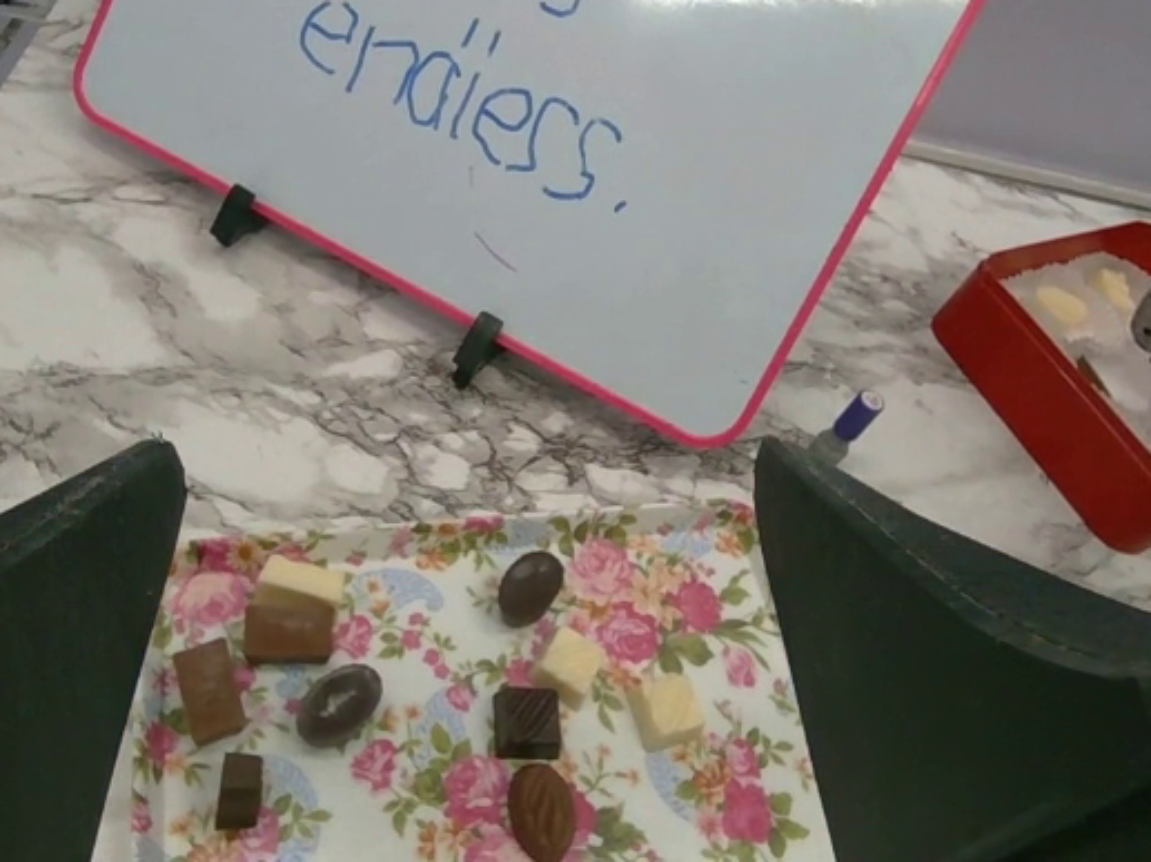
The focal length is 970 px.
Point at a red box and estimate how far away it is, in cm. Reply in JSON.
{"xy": [1129, 500], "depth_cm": 52.2}
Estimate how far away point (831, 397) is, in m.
0.57
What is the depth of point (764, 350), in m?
0.47
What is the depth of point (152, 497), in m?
0.14
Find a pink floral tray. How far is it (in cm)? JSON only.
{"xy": [395, 796], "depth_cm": 37.4}
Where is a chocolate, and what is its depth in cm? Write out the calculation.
Position in the image: (341, 696)
Edges: (303, 740), (372, 670)
Apparent size = √((372 - 303)² + (740 - 670)²) = 98 px
Physical size ≈ 3.6 cm
Distance = focal length · physical size / apparent size = 970 · 3.6 / 98 = 35.6 cm
